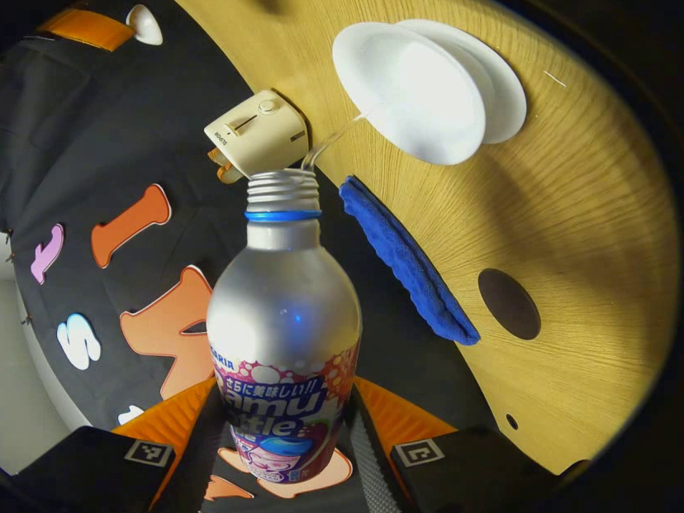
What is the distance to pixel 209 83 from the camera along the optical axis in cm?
46.8

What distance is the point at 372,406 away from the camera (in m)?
0.098

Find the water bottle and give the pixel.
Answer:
(283, 317)

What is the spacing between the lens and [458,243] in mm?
265

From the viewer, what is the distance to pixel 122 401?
45.8 centimetres

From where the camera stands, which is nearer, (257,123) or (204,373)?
(257,123)

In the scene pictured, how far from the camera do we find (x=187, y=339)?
475 mm

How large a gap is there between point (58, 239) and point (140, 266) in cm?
42.7

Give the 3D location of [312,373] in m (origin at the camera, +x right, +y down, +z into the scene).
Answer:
(-0.008, 0.045, 0.080)

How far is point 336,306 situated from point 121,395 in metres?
0.845

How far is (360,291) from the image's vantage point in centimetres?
53.4

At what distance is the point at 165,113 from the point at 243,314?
704 mm

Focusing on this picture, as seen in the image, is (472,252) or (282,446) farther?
(472,252)

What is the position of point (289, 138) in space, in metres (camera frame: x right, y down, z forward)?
(-0.082, -0.242, 0.424)

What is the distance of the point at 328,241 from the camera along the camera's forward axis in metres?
0.568

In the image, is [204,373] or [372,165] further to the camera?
[204,373]

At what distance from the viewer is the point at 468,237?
0.785ft

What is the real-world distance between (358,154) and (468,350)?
1.394 feet
